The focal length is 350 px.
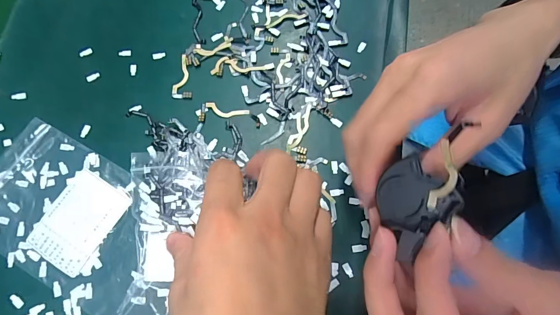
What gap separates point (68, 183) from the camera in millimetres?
276

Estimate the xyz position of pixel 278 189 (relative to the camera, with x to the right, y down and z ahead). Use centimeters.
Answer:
(-0.1, 2.0, 21.4)

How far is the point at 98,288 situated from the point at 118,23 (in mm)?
234

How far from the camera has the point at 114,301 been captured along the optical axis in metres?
0.256

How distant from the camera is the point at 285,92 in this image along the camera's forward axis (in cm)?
30.2

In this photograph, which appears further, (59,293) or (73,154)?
(73,154)

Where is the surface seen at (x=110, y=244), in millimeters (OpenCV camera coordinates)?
(-130, 67, 267)

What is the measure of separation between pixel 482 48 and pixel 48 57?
0.344m

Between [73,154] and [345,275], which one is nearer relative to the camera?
[345,275]

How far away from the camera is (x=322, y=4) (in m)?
0.325

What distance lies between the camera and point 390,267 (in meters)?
0.170

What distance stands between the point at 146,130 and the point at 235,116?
0.075 meters

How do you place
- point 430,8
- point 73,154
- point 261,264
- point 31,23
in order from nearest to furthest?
point 261,264
point 73,154
point 31,23
point 430,8

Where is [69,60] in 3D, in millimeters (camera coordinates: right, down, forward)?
(-190, -88, 314)

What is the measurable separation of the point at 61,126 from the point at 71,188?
0.186ft

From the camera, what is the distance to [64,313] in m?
0.254

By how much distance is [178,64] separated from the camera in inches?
12.17

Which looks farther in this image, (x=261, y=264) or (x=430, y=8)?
(x=430, y=8)

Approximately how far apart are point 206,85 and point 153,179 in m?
0.094

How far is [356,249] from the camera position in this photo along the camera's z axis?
264 mm

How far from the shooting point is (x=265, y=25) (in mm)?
320

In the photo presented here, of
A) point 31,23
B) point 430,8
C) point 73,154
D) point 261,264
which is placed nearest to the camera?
point 261,264

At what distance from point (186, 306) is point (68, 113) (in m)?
0.209
